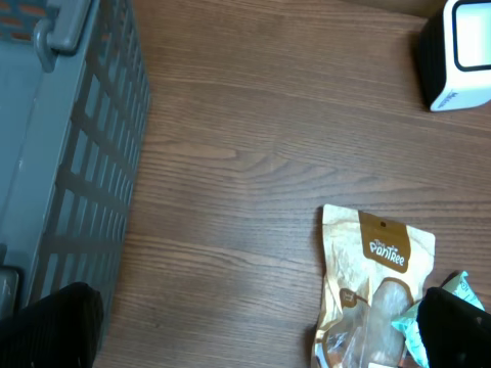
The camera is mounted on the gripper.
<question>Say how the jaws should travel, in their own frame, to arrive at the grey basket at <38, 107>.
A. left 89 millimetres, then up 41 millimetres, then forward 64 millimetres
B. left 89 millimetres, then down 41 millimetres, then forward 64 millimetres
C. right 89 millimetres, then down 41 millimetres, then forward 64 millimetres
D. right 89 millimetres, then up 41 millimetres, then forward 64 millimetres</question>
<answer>A. left 89 millimetres, then up 41 millimetres, then forward 64 millimetres</answer>
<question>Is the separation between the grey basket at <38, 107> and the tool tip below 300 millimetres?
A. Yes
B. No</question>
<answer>A. Yes</answer>
